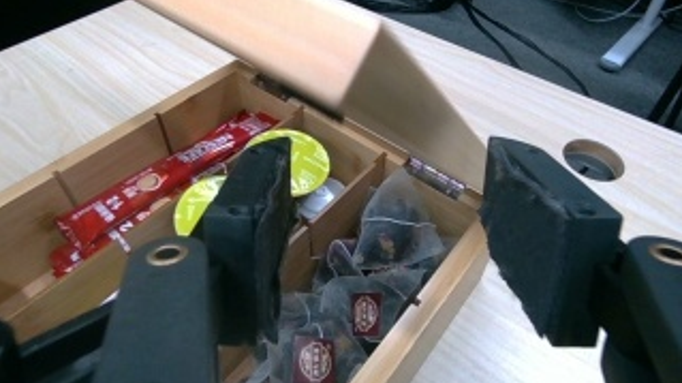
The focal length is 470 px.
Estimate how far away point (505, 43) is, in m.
1.709
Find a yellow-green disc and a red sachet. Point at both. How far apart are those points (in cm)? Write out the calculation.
Yellow-green disc: pixel (308, 152), depth ≈ 29.1 cm
Red sachet: pixel (116, 204), depth ≈ 27.7 cm
Difference across the image ≈ 11.8 cm
Depth difference = 29.1 - 27.7 = 1.4 cm
Total distance = sqrt(difference across the image^2 + depth difference^2) = sqrt(11.8^2 + 1.4^2) = 11.9 cm
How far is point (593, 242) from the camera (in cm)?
6.9
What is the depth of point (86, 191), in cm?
29.2
